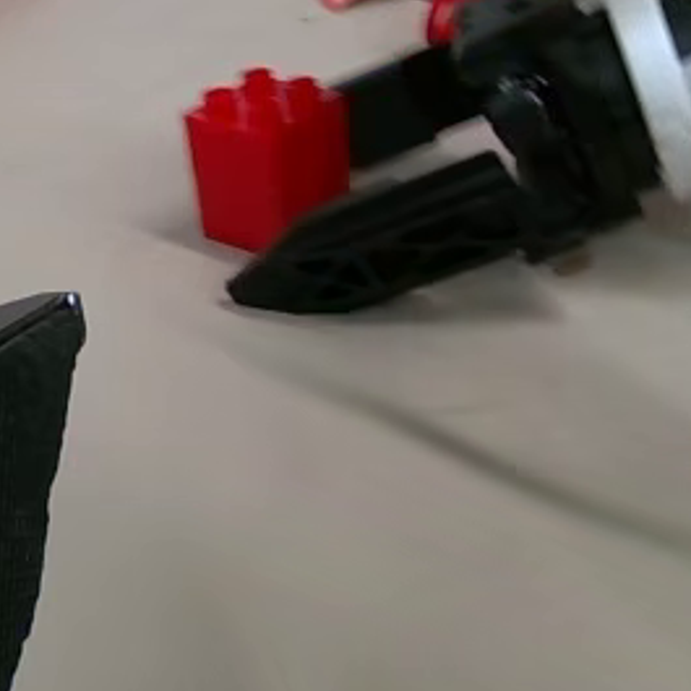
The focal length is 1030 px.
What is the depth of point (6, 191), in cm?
32.3
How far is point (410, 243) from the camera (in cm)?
23.3
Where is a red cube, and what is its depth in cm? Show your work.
Location: (264, 160)
Endpoints: (190, 169), (347, 147)
Size in pixels = √((347 − 190)² + (169 − 147)²) = 159 px
Real size ≈ 4.1 cm
Depth = focal length × real size / size in pixels = 1030 × 4.1 / 159 = 26.6 cm
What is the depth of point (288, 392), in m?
0.223
